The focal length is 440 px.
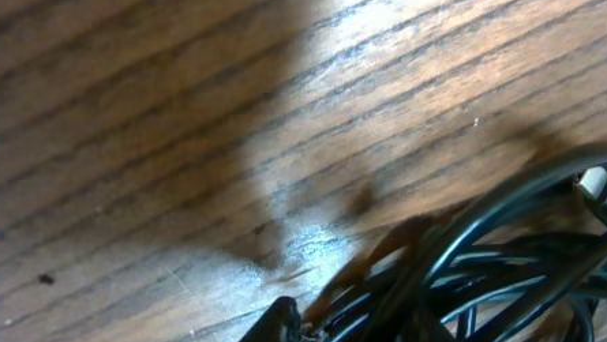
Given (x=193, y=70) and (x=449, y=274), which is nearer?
(x=193, y=70)

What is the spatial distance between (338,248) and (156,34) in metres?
0.06

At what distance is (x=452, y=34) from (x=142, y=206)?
2.85 inches

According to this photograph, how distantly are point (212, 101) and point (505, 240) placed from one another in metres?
0.09

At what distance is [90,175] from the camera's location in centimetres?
8.9

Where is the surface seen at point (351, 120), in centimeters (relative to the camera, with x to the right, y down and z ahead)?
(1.0, -1.1, 9.3)

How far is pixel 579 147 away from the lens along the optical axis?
0.327 ft

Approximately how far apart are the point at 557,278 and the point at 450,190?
0.03 meters

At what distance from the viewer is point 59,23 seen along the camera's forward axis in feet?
0.25

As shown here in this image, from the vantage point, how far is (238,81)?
0.09m

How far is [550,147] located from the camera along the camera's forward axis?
0.11 m

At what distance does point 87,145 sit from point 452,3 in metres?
0.07

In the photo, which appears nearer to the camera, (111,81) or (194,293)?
(111,81)

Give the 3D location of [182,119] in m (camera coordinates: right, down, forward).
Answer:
(-0.023, -0.010, 0.087)

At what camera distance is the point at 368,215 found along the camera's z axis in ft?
0.34

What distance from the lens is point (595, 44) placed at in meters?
0.10

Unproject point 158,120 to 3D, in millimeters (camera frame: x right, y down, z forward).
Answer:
(-27, -10, 86)

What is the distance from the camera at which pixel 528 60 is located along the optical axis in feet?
0.31

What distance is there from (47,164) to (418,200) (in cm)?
7.7

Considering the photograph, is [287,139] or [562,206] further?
[562,206]

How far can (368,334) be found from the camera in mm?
102
